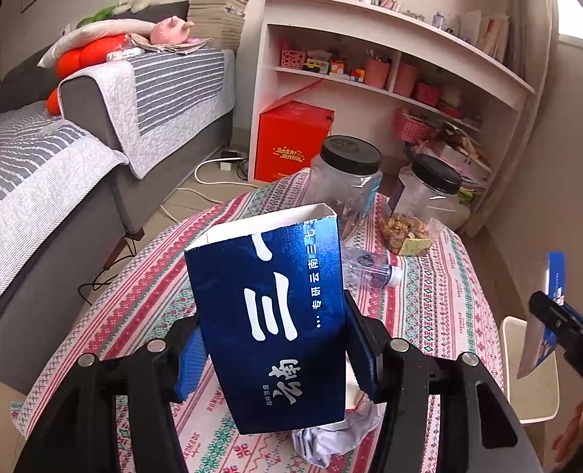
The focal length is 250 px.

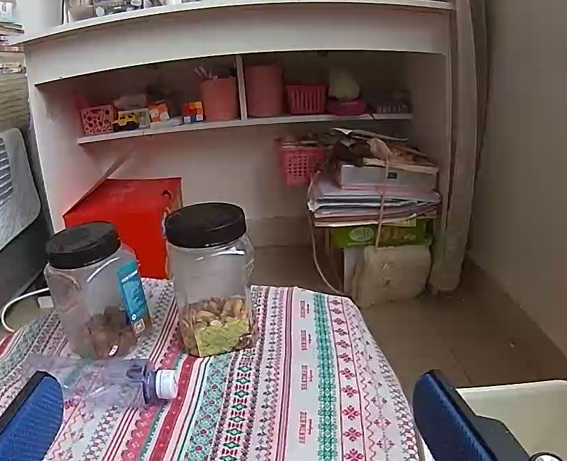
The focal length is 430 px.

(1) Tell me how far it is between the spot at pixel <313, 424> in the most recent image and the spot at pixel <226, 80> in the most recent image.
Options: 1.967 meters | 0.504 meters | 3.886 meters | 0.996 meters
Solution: 0.996 meters
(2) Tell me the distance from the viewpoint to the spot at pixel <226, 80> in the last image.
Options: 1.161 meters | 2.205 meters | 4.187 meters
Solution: 1.161 meters
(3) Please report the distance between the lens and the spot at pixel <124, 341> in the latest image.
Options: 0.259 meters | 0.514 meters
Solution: 0.514 meters
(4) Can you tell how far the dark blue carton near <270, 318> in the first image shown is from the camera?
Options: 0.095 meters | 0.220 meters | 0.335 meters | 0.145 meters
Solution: 0.095 meters
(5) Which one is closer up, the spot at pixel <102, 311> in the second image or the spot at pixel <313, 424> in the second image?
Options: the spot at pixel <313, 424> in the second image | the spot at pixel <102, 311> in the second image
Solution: the spot at pixel <313, 424> in the second image
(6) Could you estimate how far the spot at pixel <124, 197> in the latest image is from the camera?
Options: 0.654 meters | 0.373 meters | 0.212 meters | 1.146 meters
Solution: 1.146 meters
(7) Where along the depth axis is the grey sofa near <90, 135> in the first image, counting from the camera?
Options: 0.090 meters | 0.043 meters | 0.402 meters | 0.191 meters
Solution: 0.402 meters
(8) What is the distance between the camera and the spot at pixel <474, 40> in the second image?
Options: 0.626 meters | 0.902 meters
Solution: 0.902 meters
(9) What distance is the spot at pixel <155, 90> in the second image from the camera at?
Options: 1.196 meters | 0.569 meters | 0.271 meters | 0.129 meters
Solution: 1.196 meters
